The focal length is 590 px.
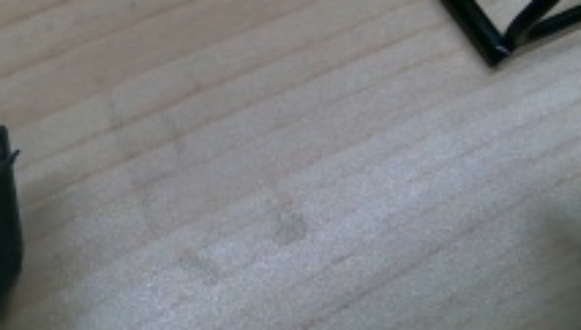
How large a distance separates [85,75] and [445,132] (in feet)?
0.228

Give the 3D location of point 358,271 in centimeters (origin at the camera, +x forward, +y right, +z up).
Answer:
(10.2, 1.1, -1.8)

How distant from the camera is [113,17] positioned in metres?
0.116

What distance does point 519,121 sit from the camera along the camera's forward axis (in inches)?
4.48

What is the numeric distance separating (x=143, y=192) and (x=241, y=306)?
2.6cm

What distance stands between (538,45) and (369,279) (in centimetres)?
5.9

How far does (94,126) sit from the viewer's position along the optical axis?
0.108 meters

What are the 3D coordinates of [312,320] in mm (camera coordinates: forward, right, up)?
(99, 3, -25)

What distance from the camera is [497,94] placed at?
116mm

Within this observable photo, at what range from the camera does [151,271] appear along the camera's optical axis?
100mm

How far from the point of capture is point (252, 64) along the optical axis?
0.376ft

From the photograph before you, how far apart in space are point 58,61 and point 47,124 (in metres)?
0.014

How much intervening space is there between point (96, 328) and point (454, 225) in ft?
0.205

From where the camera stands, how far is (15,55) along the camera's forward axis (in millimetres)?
112

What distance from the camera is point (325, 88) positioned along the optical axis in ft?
0.373

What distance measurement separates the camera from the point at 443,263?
4.09 inches

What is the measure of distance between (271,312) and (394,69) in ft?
0.169

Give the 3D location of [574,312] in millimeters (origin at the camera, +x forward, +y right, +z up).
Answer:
(103, 46, -24)
